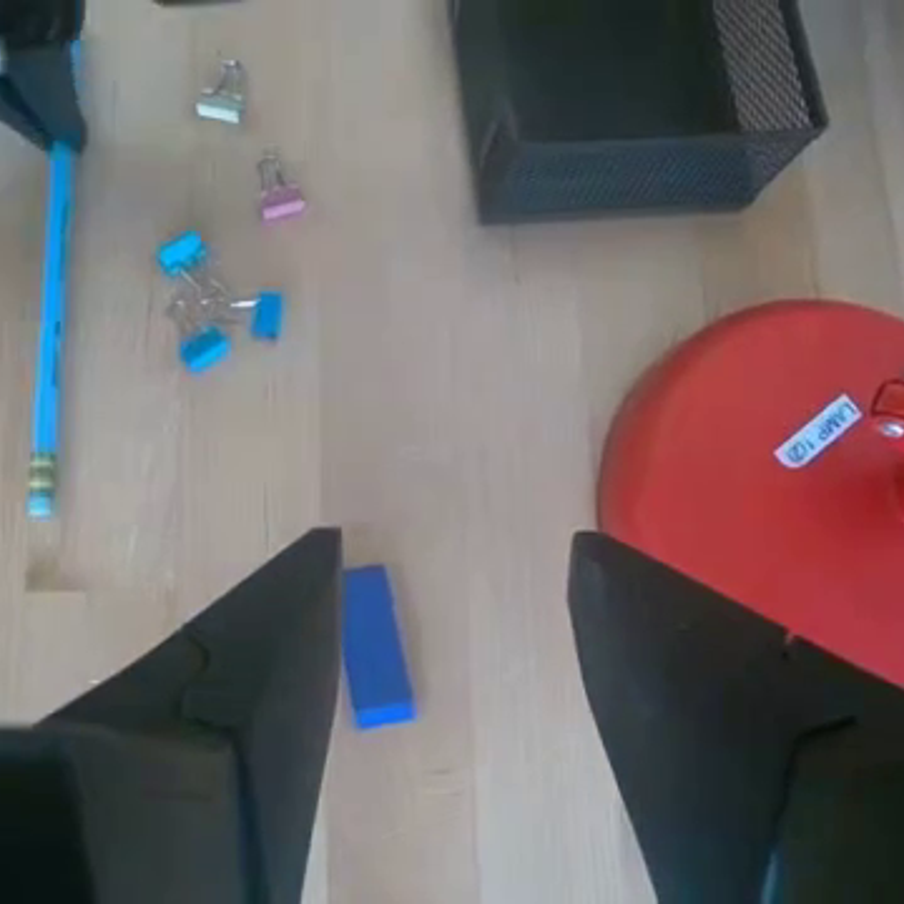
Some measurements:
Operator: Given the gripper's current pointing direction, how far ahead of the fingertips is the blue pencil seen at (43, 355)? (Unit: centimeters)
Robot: roughly 17.5 centimeters
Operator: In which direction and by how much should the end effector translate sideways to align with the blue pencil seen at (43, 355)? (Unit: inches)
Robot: left 4.9 inches
